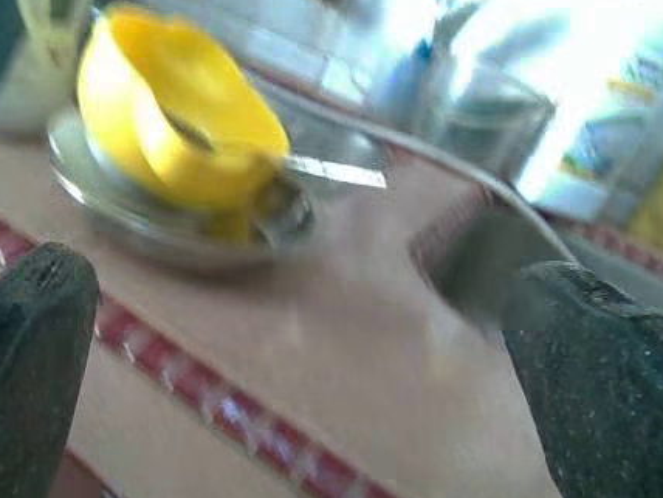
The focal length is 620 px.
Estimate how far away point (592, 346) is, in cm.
7.5
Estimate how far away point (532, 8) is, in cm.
64.3
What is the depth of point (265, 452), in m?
0.221
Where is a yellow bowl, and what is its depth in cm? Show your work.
Position in the image: (126, 107)
Edge pixels: (96, 24), (250, 198)
Size in the image = √((250 - 96)² + (198 - 24)²) = 232 px
Actual size ≈ 10.6 cm
Distance from the camera = focal length × actual size / size in the image = 620 × 10.6 / 232 = 28.3 cm
